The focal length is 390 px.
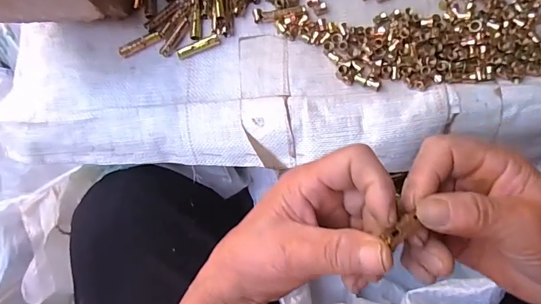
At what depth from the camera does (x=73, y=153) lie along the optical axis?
36.2 centimetres

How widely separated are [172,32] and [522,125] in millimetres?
308

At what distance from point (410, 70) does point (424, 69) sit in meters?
0.011

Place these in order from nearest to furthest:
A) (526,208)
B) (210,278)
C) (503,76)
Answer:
(526,208) → (210,278) → (503,76)

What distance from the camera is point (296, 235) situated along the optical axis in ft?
0.713

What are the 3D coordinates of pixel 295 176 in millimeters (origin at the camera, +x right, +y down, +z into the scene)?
(15, 14, 227)

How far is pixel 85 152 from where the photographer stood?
0.361m

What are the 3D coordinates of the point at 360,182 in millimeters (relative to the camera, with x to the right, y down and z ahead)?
(48, 16, 211)

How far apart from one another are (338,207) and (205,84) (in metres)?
0.176

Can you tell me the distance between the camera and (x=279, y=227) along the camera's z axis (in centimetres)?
22.4

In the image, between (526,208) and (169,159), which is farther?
(169,159)

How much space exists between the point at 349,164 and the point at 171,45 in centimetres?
22.1

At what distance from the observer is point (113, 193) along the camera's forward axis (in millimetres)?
352

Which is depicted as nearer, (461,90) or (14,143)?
(461,90)

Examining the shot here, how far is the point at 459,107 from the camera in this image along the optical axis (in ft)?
1.035

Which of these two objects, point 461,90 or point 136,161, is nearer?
point 461,90

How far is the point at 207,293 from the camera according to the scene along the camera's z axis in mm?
252

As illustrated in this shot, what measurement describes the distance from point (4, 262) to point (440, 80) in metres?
0.553

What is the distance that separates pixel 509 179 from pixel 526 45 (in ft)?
0.537

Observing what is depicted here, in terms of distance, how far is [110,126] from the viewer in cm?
35.1

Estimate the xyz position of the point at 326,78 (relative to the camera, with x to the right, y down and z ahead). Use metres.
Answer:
(0.048, -0.064, 0.338)

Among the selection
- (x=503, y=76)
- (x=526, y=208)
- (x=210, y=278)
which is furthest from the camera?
(x=503, y=76)

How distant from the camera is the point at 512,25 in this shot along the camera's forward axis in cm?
32.1
